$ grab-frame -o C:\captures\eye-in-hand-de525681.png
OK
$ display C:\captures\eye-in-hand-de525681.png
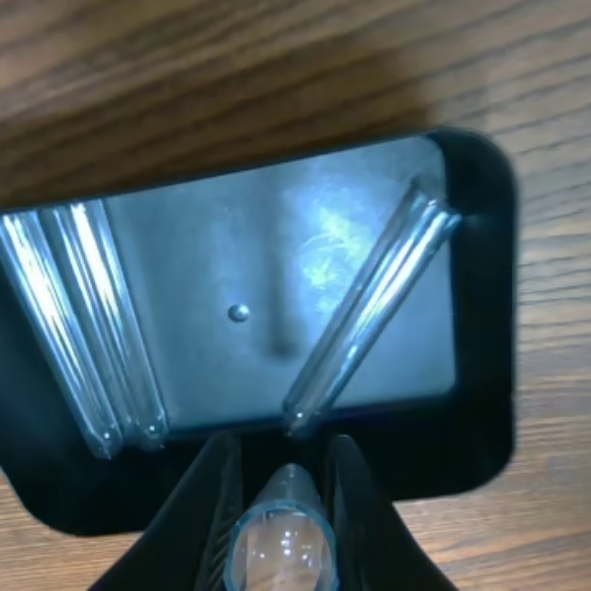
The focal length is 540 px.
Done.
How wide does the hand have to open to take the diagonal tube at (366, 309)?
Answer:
0.8 inches
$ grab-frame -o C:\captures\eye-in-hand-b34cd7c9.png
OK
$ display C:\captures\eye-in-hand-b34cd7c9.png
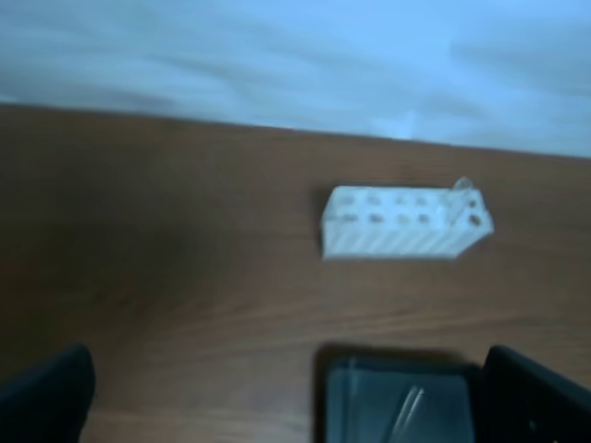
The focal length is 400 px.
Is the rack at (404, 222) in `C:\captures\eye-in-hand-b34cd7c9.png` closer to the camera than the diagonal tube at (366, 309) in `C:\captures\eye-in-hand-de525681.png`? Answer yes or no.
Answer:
no
